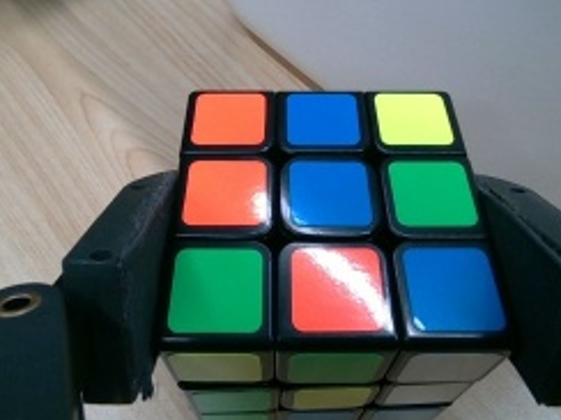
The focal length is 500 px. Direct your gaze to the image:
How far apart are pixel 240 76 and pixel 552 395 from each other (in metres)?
0.205

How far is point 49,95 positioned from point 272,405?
202 mm

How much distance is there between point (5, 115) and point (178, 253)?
19.4 cm

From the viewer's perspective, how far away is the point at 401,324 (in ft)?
0.265

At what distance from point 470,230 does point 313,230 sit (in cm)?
2.8

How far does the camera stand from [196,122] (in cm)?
10.7

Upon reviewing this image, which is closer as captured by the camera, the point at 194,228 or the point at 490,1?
the point at 194,228

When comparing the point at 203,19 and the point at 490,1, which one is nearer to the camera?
the point at 490,1

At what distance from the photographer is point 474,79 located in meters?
0.153

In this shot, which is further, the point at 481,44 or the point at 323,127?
the point at 481,44

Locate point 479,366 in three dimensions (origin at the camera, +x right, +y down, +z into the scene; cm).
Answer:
(3.4, 2.7, 8.6)

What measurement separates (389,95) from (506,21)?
4.7cm

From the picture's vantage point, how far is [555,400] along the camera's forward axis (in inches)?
2.97

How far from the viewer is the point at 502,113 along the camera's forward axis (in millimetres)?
154

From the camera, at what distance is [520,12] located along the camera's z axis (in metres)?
0.127

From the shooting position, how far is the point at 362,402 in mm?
102

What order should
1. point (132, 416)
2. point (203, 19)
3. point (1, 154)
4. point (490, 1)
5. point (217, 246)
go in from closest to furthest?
point (217, 246), point (490, 1), point (132, 416), point (1, 154), point (203, 19)

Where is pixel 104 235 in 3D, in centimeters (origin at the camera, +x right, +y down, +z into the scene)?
(-2.6, 0.4, 7.5)

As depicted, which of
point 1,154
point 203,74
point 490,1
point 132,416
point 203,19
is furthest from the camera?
point 203,19

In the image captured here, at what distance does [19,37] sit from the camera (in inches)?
10.49

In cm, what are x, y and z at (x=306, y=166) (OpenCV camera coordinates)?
(0.5, -0.9, 9.8)

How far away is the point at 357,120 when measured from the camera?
107mm
